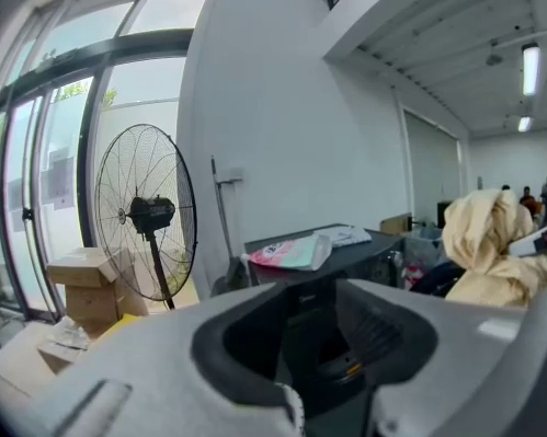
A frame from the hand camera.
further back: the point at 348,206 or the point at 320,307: The point at 348,206
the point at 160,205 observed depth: 0.78 m
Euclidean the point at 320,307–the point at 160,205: 0.83 m
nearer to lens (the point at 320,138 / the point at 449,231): The point at 449,231
